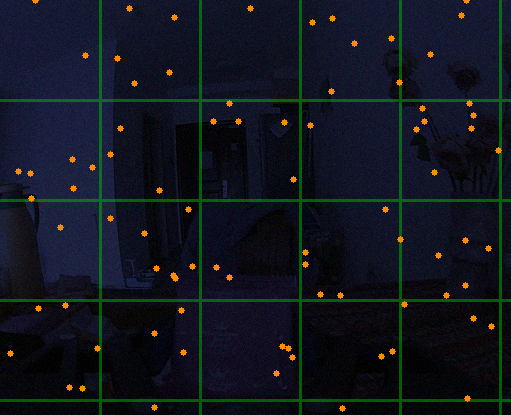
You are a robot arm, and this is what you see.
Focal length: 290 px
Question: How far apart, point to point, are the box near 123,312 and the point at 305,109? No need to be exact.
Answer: 121 inches

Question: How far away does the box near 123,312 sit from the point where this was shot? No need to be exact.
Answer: 16 inches

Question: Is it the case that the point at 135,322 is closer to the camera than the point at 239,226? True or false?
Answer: True

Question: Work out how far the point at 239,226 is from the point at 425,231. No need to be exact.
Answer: 30 inches

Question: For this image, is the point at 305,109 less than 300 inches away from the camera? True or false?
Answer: True

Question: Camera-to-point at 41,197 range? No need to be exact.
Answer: 102 inches

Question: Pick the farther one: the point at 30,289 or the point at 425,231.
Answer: The point at 425,231

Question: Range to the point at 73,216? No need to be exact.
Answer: 103 inches

